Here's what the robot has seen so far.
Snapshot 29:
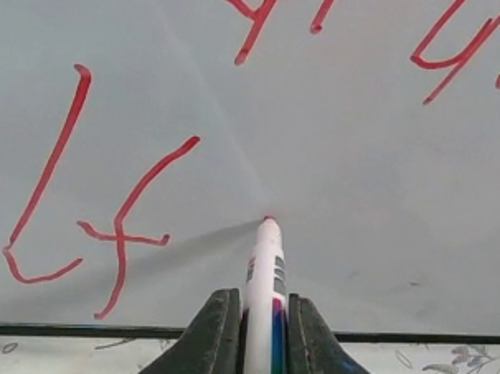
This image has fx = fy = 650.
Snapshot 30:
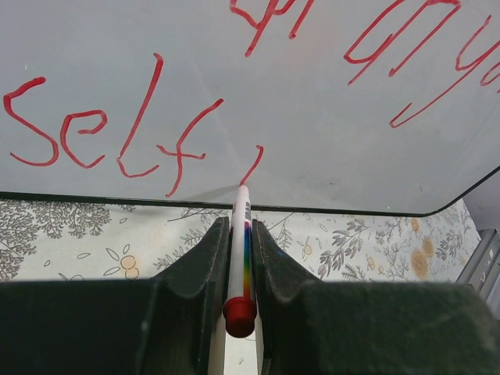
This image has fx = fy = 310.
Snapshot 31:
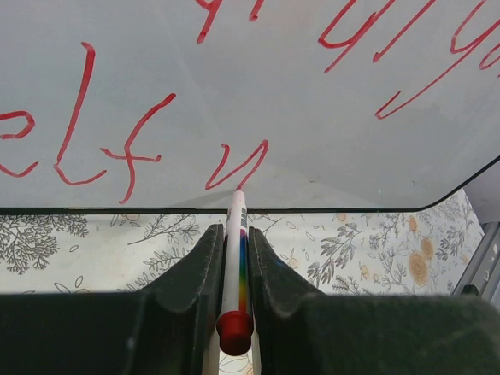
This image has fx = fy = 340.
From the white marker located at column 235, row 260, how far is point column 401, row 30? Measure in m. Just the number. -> 0.111
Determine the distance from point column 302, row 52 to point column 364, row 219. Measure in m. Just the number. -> 0.276
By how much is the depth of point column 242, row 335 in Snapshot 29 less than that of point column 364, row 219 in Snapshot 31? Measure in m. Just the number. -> 0.239
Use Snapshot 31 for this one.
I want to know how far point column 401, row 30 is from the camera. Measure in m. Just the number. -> 0.135
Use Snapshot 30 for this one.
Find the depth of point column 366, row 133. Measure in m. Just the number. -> 0.198
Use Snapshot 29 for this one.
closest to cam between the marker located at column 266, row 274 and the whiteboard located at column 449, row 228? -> marker
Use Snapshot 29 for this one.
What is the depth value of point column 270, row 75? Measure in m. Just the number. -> 0.180
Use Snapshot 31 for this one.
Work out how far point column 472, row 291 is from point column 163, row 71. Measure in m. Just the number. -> 0.524
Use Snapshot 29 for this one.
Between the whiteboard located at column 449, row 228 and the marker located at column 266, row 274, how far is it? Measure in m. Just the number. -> 0.108
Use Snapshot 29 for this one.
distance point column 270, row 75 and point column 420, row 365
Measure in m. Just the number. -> 0.223
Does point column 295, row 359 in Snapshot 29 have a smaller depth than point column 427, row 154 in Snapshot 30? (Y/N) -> Y
